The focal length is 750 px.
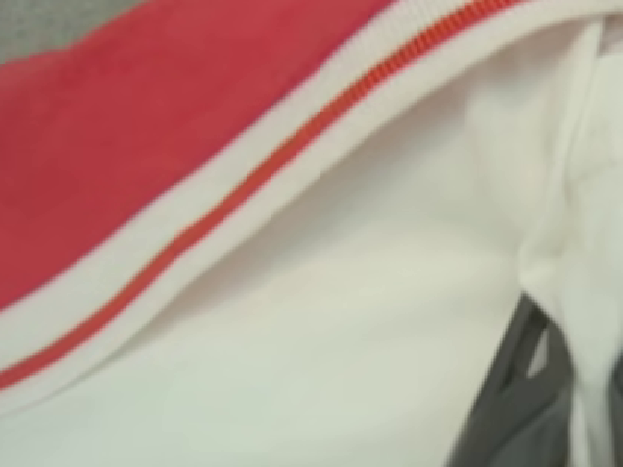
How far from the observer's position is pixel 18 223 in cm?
14.4

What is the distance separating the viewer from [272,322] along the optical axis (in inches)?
4.68

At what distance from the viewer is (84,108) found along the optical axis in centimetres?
14.8

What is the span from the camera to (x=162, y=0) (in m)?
0.157

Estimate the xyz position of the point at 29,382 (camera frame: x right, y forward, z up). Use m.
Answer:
(-0.041, 0.131, -0.023)

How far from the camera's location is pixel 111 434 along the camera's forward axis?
0.123 meters

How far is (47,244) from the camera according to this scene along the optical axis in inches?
5.47

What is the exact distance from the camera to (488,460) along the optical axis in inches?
2.71

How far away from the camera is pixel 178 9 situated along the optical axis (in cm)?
15.2

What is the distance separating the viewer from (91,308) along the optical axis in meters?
0.130
